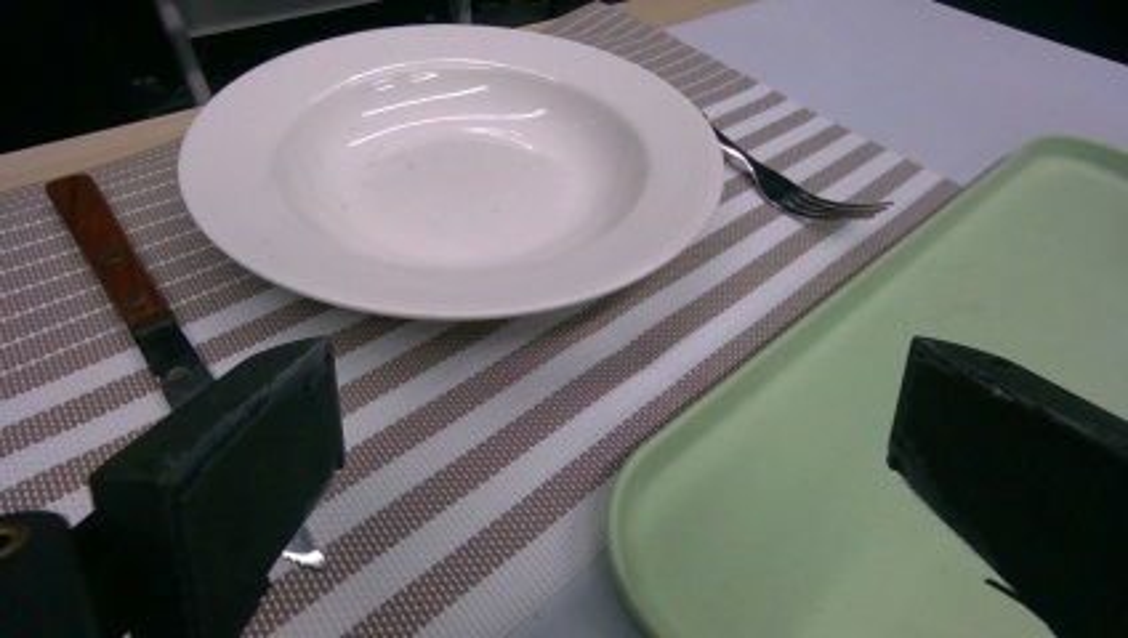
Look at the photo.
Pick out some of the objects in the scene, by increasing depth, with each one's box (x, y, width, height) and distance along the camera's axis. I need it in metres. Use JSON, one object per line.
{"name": "green tray", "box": [609, 138, 519, 500], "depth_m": 0.168}
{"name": "striped placemat", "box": [0, 3, 958, 632], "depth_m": 0.168}
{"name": "knife with wooden handle", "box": [45, 175, 280, 394], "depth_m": 0.183}
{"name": "silver fork", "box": [713, 125, 178, 96], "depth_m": 0.280}

